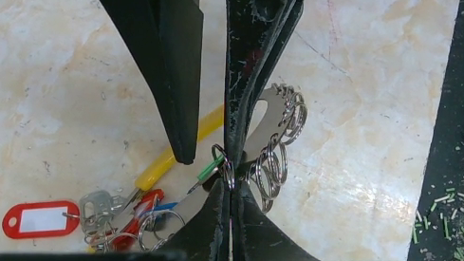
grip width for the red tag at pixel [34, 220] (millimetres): 21
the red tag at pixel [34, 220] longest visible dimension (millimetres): 48
